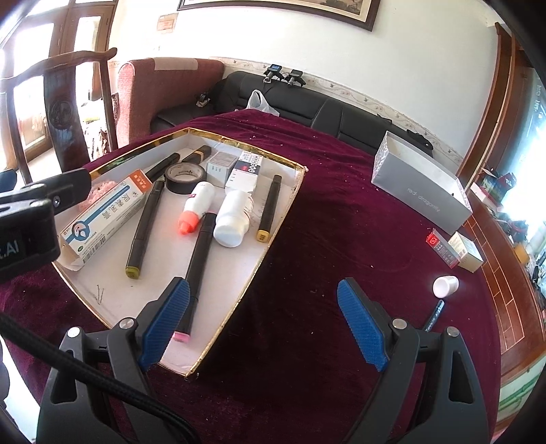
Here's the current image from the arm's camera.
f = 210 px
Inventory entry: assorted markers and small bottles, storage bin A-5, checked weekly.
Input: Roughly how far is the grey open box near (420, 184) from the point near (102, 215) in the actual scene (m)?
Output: 0.576
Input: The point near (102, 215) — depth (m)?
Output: 0.169
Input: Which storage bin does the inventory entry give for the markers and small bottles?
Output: Bin A-5
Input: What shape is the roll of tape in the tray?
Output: It is round, like a ring.
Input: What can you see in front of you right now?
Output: I see a table with a dark red cloth, holding a white-lined tray of markers, small bottles, tape and little boxes, with a white box and a few small items further back.
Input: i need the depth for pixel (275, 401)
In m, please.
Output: 0.119
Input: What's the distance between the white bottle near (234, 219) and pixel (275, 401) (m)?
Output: 0.170
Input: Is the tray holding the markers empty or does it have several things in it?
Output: It has several things in it.
